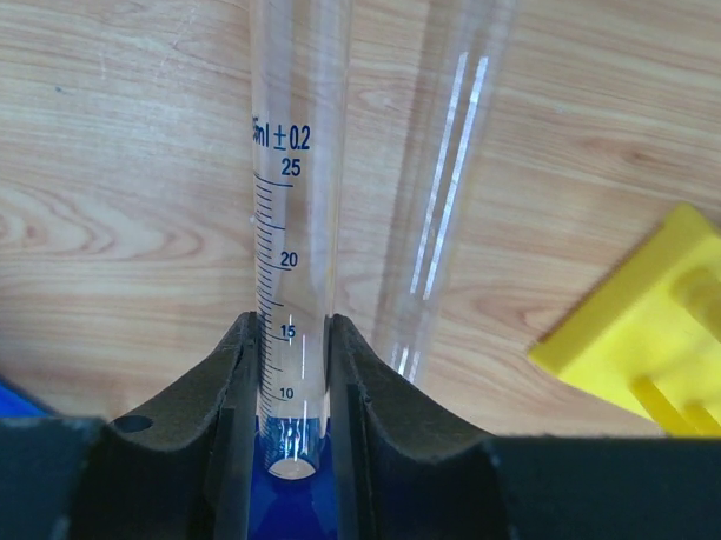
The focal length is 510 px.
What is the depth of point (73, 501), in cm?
3.2
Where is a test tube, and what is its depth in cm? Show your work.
Pixel: (296, 257)
Endpoints: (253, 224), (336, 228)
Size in pixels = √((336 − 253)² + (228 − 224)²) = 83 px
Real size ≈ 2.0 cm
Depth = focal length × real size ÷ size in pixels = 510 × 2.0 ÷ 83 = 12.3 cm
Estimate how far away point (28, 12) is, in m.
0.134
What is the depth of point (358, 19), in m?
0.139
